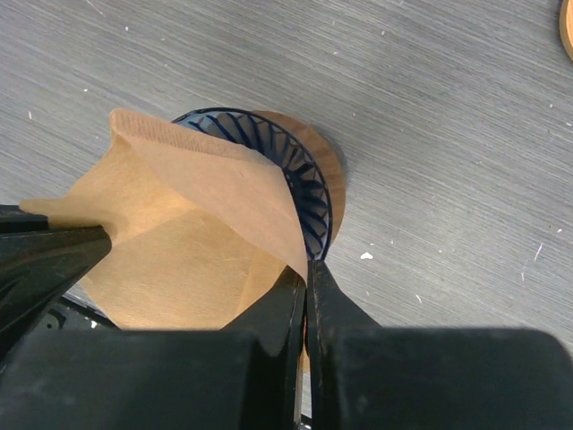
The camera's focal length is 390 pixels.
(1) Ranking the point at <559, 291> and the point at <312, 186> by distance from the camera, which comes out farther?
1: the point at <312, 186>
2: the point at <559, 291>
Solution: 2
(2) I want to know how far the point at <471, 210> is from the camera.
1: 0.229 meters
2: 0.336 meters
Solution: 2
(3) Please estimate how far the point at <496, 250> lies from the point at <90, 371>.
1: 0.707 meters
2: 0.369 meters
3: 0.193 meters
4: 0.101 meters
Solution: 2
(4) Guess how far the point at <561, 116> is from the lens.
1: 0.154 meters
2: 0.305 meters
Solution: 2
(5) Let me know the depth of the point at <496, 250>.
1: 0.338 meters
2: 0.673 meters
Solution: 1
(6) From this vantage point, how far off is the point at <458, 265>?
1: 0.348 meters
2: 0.655 meters
Solution: 1
